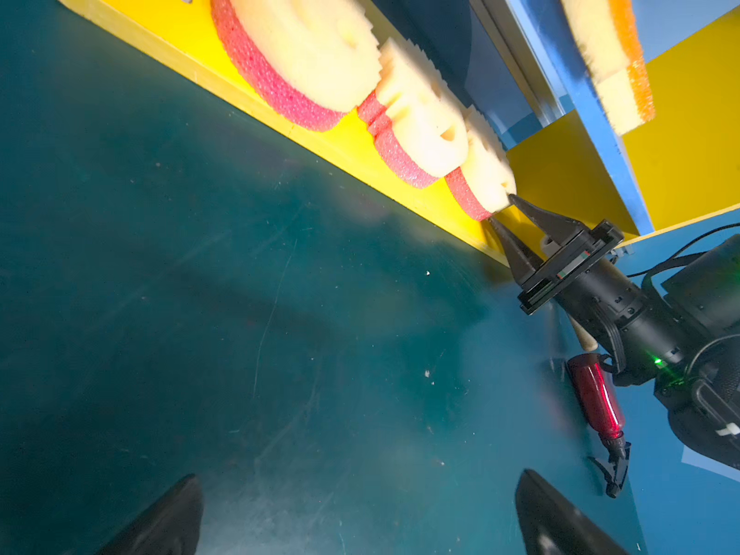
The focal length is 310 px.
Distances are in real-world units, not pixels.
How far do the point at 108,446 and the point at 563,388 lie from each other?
1.706 feet

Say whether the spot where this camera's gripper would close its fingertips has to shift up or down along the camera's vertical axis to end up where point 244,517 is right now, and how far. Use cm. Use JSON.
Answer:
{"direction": "down", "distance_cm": 3.7}

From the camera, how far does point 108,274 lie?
0.392 feet

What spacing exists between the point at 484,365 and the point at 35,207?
1.066 ft

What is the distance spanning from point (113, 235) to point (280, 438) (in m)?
0.111

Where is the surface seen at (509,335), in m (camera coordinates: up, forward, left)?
(-0.066, 0.369, -0.164)

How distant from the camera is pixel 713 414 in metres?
0.229

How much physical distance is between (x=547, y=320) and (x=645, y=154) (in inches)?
8.68

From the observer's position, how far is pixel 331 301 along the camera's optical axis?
0.195m

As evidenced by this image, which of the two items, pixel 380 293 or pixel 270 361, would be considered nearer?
pixel 270 361

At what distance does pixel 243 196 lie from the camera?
17.3 cm

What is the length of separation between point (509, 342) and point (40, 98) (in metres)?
0.401

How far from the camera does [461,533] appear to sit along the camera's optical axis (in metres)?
0.215

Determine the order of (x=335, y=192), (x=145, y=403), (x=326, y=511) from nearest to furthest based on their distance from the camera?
(x=145, y=403)
(x=326, y=511)
(x=335, y=192)

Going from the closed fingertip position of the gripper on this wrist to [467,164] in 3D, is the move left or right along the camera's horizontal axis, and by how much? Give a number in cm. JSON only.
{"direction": "right", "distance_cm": 9.6}

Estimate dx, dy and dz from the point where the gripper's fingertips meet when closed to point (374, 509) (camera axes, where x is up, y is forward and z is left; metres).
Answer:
(-0.067, 0.082, -0.007)

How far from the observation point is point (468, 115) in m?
0.328

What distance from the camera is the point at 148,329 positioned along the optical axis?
123mm

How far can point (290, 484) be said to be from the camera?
0.142 metres

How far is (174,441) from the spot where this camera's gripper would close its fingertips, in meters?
0.079

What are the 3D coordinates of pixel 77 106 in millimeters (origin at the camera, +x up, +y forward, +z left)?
(66, 132, 122)

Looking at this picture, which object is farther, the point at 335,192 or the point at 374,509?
the point at 335,192

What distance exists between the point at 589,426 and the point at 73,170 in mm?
632

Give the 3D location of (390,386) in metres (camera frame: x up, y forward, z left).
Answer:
(-0.071, 0.208, -0.013)

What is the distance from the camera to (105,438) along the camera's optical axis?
0.337 feet

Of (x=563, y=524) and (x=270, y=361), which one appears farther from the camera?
(x=270, y=361)

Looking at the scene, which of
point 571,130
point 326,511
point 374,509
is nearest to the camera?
point 326,511
